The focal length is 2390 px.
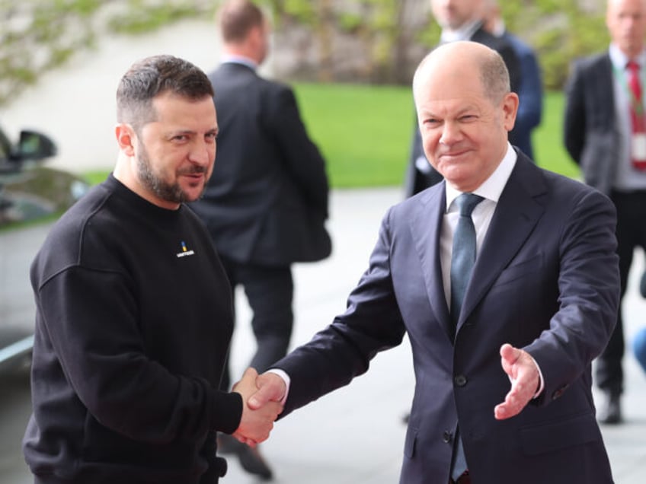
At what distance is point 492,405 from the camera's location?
550 cm

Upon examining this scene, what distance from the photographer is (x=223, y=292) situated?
5.84 meters

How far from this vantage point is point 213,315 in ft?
18.6

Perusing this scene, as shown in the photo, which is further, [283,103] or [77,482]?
[283,103]

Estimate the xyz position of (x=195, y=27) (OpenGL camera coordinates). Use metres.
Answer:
(-1.95, 3.28, -36.47)

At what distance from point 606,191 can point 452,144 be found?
6.28m

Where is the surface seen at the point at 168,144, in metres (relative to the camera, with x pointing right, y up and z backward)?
(-0.35, 0.22, -5.44)

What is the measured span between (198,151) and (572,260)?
90cm

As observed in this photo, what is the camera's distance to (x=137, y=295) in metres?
5.29

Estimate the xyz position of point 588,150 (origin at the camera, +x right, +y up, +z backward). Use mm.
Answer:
(1345, 465, -12109)

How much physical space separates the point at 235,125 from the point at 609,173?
2145mm

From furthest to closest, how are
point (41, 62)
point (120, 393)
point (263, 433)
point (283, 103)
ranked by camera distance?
point (41, 62)
point (283, 103)
point (263, 433)
point (120, 393)

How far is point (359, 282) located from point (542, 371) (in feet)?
4.38

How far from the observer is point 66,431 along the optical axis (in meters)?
5.34

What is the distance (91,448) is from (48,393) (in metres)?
0.17

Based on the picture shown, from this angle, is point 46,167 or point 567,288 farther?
point 46,167

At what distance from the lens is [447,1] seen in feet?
36.8

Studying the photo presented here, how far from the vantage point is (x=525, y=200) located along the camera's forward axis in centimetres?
563

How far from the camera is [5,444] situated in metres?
9.11

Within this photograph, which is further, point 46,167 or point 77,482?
point 46,167

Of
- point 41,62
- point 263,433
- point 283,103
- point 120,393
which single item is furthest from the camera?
point 41,62

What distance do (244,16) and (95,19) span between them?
2673 centimetres

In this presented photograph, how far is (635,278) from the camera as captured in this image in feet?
60.6
